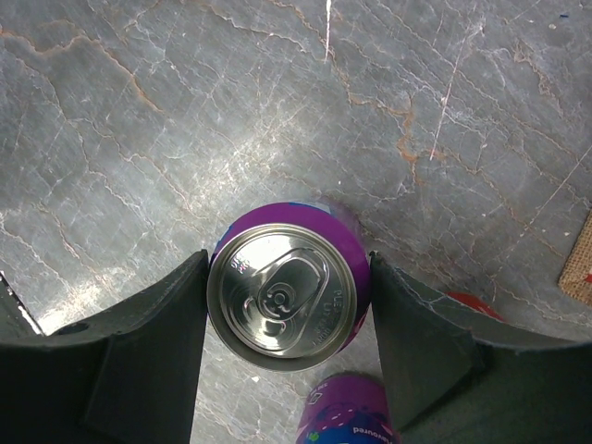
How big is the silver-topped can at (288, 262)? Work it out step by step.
Actual size ~ 6.1 cm
Endpoints: (288, 203), (288, 370)
Apparent size = 370 - 203 = 167 px
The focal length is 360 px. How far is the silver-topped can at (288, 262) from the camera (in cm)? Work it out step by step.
Depth = focal length * actual size / apparent size = 360 * 6.1 / 167 = 13.1 cm
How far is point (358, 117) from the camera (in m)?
0.225
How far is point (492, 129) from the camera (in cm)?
21.3
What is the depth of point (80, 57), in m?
0.251
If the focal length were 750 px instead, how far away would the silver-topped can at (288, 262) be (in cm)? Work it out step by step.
Depth = focal length * actual size / apparent size = 750 * 6.1 / 167 = 27.4 cm
